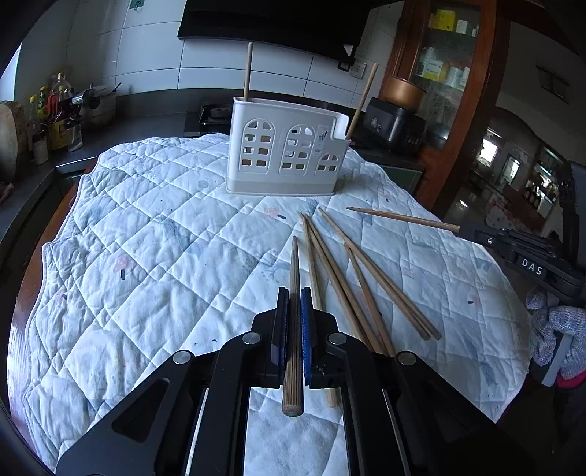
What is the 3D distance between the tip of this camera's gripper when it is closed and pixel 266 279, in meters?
0.104

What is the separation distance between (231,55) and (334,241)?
3.447 ft

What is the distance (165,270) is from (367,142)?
1.037 metres

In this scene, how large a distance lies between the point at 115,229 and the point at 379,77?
155.8cm

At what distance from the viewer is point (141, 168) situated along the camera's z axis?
35.3 cm

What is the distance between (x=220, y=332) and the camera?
0.566 ft

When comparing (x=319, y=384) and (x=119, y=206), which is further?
(x=119, y=206)

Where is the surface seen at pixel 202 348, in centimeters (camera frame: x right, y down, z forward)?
(-7.6, 9.1, 15.7)

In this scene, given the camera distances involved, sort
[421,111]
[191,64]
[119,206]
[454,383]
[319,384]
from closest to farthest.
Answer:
[319,384], [454,383], [119,206], [191,64], [421,111]

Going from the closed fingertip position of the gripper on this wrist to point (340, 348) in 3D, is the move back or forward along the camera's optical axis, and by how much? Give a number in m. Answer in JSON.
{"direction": "back", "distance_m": 0.064}

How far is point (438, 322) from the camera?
0.225 meters

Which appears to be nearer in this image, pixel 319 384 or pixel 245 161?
pixel 319 384

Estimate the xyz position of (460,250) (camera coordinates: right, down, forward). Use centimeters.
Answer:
(32.7, 2.6, 36.1)

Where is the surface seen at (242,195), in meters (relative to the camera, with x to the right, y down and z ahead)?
(-0.083, -0.065, 0.345)

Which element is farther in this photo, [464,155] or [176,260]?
[464,155]

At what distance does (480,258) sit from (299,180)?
0.397 metres

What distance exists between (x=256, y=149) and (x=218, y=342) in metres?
0.257

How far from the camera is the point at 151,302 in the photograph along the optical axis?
0.571 feet

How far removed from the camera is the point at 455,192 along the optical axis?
1.102 m

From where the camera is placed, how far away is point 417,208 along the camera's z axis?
1.524ft

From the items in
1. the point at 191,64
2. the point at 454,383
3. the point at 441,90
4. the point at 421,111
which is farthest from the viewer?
the point at 421,111

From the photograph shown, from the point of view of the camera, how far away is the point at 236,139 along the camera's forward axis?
0.292m

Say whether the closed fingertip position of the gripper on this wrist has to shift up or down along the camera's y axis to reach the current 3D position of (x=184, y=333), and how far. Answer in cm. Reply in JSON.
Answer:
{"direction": "down", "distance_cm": 4.8}

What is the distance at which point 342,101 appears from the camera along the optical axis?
1.177m

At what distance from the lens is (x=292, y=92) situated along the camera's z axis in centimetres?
103.7

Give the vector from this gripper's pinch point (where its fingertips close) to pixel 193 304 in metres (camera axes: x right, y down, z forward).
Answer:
(-0.094, 0.027, 0.057)

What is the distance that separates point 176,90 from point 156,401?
1.150 metres
